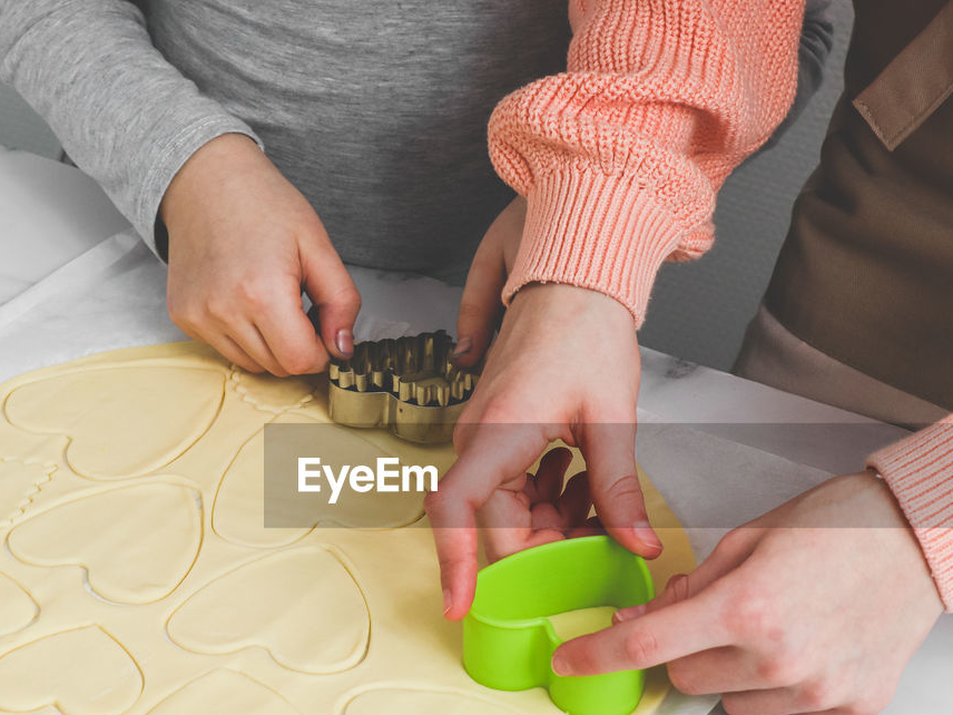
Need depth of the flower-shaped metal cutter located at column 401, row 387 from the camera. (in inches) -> Its depth is about 31.0 inches.
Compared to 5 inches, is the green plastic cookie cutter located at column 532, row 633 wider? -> no
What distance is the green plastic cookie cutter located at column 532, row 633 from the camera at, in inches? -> 25.7 inches, roughly.
